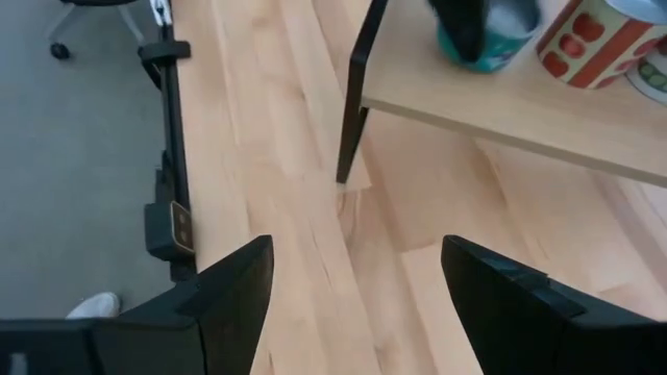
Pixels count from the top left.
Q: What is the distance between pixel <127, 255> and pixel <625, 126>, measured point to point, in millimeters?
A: 1310 millimeters
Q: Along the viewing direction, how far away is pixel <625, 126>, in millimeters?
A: 236 millimeters
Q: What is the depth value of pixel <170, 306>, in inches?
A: 2.4 inches
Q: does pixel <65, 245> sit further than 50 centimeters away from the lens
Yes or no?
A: Yes
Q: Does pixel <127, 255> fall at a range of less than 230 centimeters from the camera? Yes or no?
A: Yes
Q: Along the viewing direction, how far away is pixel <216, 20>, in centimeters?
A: 46.6 centimeters
